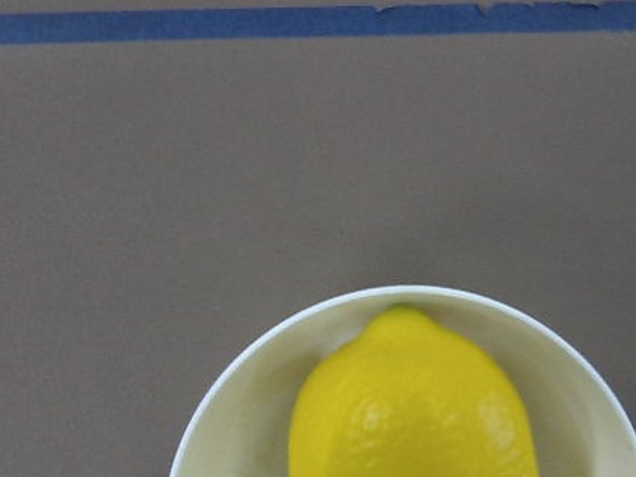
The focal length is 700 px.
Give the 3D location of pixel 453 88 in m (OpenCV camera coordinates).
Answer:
(0.042, -0.047, 0.216)

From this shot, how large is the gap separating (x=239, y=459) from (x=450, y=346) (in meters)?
0.07

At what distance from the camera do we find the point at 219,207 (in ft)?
0.73

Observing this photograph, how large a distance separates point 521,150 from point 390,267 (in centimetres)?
5.5

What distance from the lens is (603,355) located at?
0.21 meters

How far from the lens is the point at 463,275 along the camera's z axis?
0.700 feet

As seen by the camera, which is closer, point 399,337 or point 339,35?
point 399,337

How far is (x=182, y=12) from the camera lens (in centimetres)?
22.6

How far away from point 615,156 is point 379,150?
73 millimetres

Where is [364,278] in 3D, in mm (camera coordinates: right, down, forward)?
(14, 12, 216)

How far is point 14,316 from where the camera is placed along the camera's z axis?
227 millimetres

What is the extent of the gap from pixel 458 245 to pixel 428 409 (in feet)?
0.22

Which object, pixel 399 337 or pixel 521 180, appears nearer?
pixel 399 337

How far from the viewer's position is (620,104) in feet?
0.69

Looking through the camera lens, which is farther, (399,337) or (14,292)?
(14,292)

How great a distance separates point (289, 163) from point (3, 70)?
0.308 ft

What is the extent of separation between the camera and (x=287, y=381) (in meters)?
0.20

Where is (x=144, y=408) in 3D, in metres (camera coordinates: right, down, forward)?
(-0.053, 0.052, 0.221)

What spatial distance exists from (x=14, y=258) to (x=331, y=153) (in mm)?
104

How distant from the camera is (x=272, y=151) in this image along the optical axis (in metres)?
0.22

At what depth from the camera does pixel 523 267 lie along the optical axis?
0.694ft
